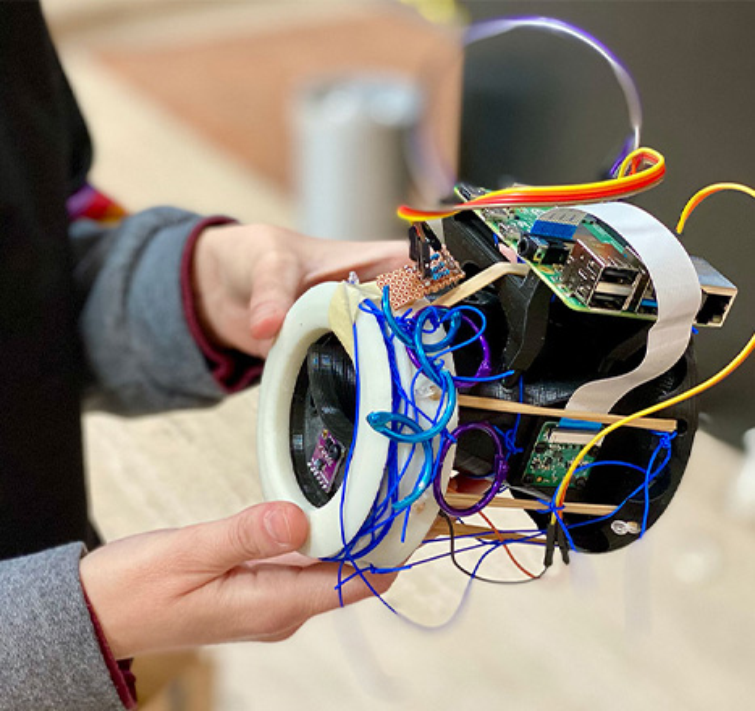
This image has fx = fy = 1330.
What's the z-distance of the wooden stick located at x=561, y=412 from the camera? I need it in centimetres.
Answer: 41.5 centimetres
In the real world, how wide is the electronic device? I need it in centimetres.
Answer: 12.0 centimetres
What's the 3D distance the electronic device located at x=492, y=382 to the orange wire located at x=560, y=191? I need it in centimetres.
Answer: 6.4 centimetres
How long would a straight line from the wooden stick located at x=561, y=412 to the black wire located at x=474, y=574 be? I need it in centimetres.
Answer: 9.1 centimetres
